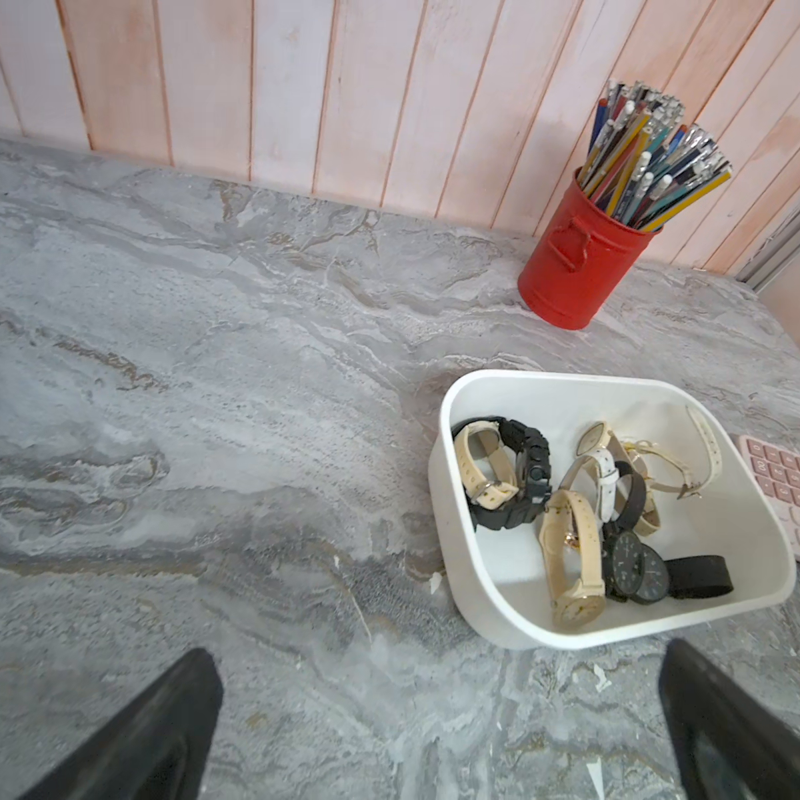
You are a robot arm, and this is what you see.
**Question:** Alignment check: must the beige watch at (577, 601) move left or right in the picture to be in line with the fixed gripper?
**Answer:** left

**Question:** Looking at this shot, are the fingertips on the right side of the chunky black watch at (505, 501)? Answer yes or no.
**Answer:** no

